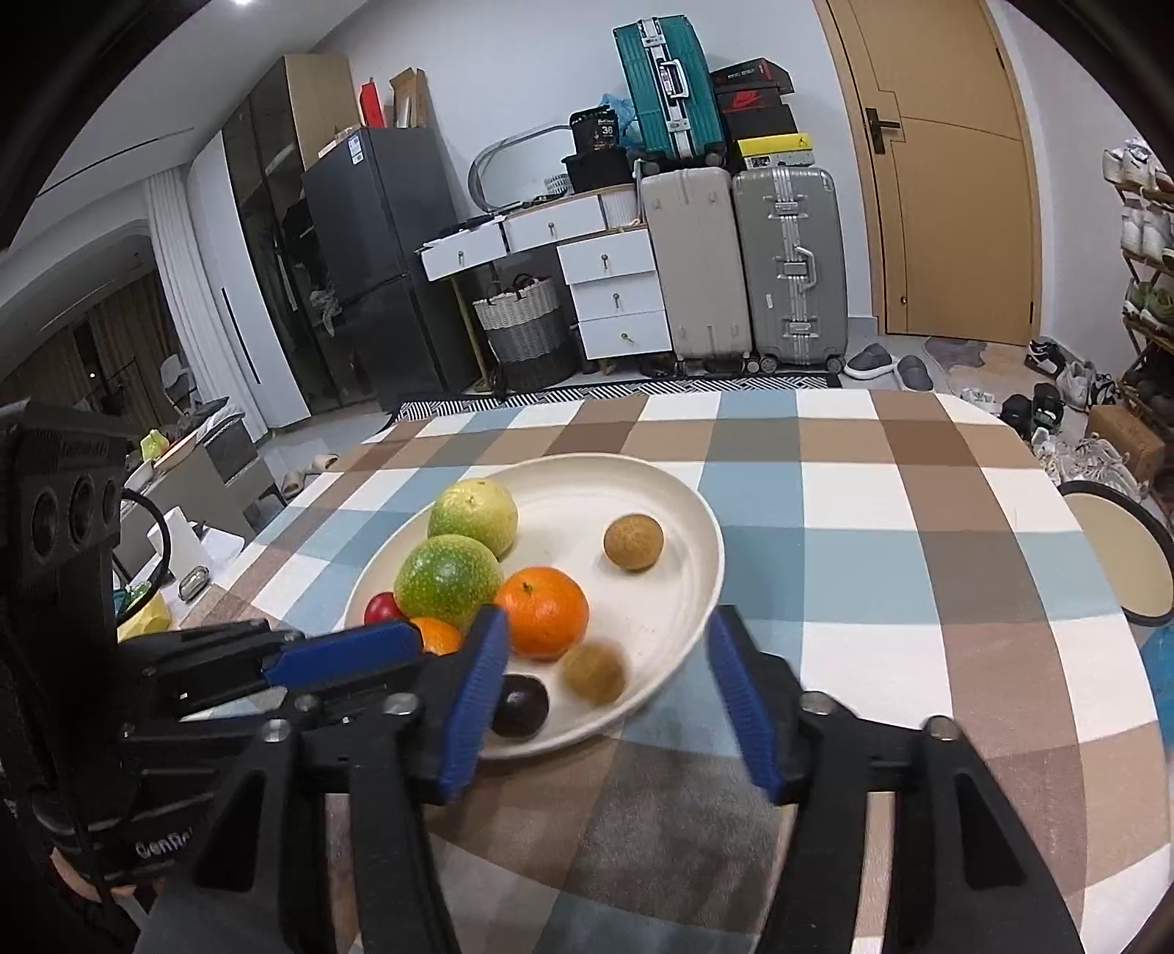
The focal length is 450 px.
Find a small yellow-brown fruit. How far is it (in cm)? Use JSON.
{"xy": [633, 541], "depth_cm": 23.9}
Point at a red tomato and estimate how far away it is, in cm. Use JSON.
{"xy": [381, 607], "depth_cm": 22.0}
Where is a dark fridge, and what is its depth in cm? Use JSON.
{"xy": [376, 194], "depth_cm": 180.8}
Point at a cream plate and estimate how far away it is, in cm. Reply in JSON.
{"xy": [569, 498], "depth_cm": 31.9}
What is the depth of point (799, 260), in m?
1.390
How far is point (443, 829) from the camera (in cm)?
15.0
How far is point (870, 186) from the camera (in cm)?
164.9
